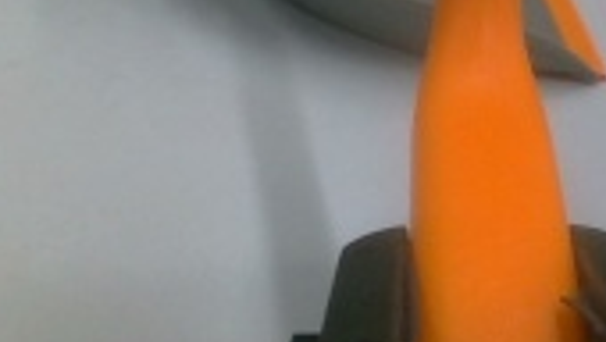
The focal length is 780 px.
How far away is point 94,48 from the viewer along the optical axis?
0.261 meters

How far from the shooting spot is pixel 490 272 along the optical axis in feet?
0.281

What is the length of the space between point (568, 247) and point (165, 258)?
130mm

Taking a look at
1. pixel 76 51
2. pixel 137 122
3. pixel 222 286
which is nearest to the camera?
pixel 222 286

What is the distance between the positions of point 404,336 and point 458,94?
0.107ft

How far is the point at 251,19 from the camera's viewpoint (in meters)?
0.279

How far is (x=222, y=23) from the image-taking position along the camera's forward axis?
0.276m

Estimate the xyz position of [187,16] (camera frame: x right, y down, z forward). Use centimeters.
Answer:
(-3.8, -5.2, 27.7)

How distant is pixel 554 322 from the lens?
0.083m

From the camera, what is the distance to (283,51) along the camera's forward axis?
26.7 centimetres

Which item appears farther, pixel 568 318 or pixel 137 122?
pixel 137 122

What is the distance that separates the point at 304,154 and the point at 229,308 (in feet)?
0.191

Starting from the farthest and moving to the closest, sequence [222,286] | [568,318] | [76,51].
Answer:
[76,51] → [222,286] → [568,318]

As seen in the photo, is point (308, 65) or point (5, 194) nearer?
point (5, 194)

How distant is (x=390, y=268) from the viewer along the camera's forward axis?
0.302ft

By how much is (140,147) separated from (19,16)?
0.241ft

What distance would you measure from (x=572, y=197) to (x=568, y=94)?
2.00 inches

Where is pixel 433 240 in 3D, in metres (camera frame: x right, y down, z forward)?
(0.015, 0.008, 0.090)

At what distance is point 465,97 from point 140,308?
0.393 ft

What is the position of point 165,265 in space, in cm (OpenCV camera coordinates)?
(-3.4, 2.4, 20.1)

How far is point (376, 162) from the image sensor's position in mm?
232

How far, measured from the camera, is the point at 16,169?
0.727 feet

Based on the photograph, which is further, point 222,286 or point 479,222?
point 222,286
